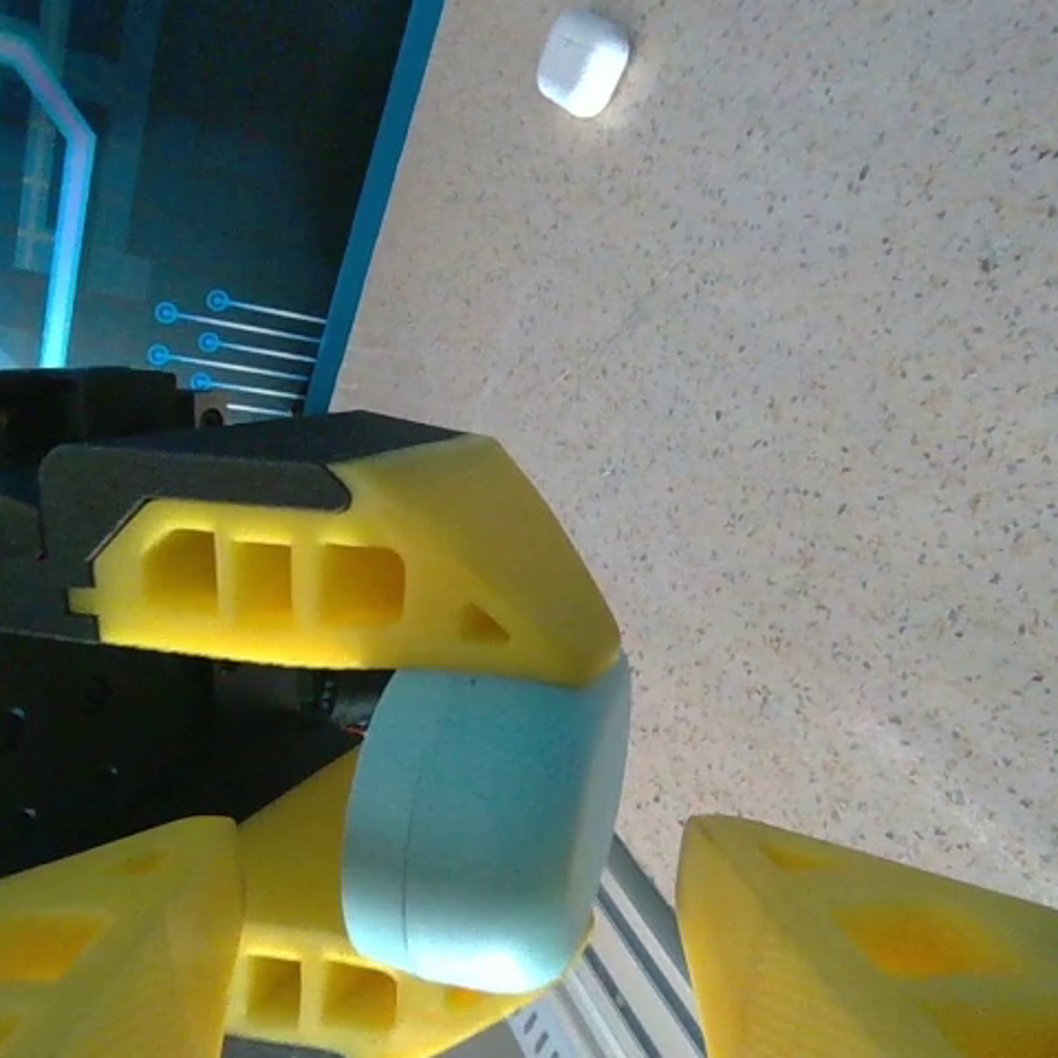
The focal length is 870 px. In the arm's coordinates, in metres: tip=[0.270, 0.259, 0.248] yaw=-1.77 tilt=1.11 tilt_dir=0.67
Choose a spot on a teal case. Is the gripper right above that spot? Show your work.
Teal case: at (477, 827)
Where the gripper would land: (459, 858)
Error right in the picture ≈ 0.003 m
Error up in the picture ≈ 0.004 m
Picture right, in the arm's axes = (cos(yaw), sin(yaw)) = (cos(-1.77), sin(-1.77)) = (-0.198, -0.980)
Picture up, in the arm's axes = (-sin(yaw), cos(yaw)) = (0.980, -0.198)
Move = error right · picture right + error up · picture up = 0.003 · (-0.198, -0.980) + 0.004 · (0.980, -0.198) = (0.003, -0.004) m
New position = tip + move = (0.270, 0.259) + (0.003, -0.004) = (0.273, 0.255) m
Distance to move = √(0.003² + (-0.004)²) = 0.005 m
Lined up (within 0.02 m)? 0.005 < 0.02, so yes
